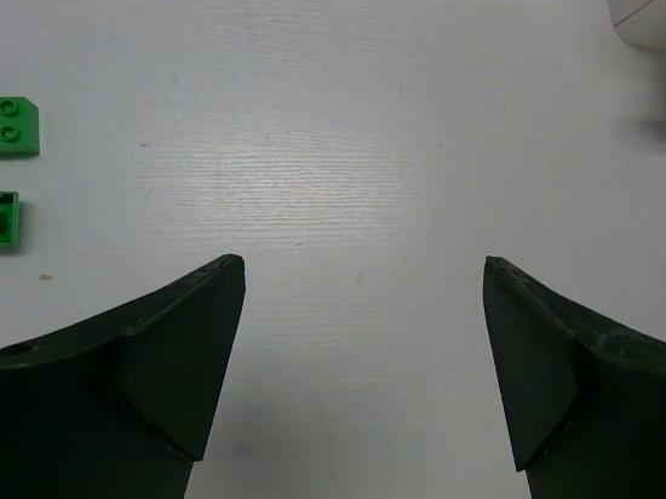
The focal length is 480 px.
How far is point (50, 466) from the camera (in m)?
0.067
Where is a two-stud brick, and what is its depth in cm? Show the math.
Position in the image: (18, 127)
Opposite edges: (19, 97), (19, 156)
Size in the image = 156 - 97 = 59 px
Real size ≈ 3.6 cm
Distance from the camera = focal length · real size / size in the image = 480 · 3.6 / 59 = 29.3 cm
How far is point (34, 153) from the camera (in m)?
0.298
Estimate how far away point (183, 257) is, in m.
0.314
